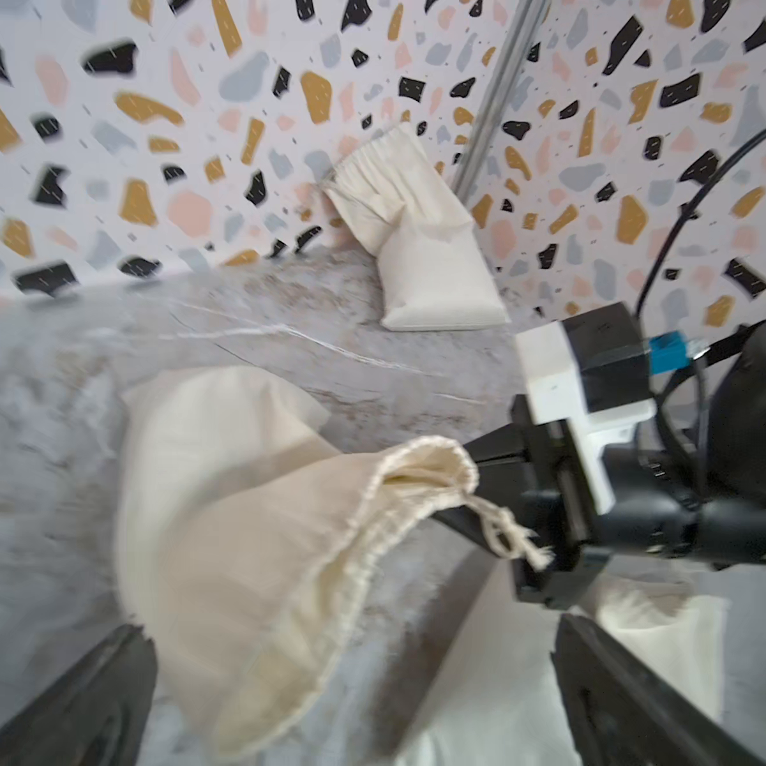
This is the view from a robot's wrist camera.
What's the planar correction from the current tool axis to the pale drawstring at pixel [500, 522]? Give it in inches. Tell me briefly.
You'd move 2.8 inches right and 2.3 inches down.
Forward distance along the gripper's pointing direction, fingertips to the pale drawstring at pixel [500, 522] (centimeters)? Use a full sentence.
The fingertips would draw even with the pale drawstring at pixel [500, 522] after a forward move of 9.9 centimeters.
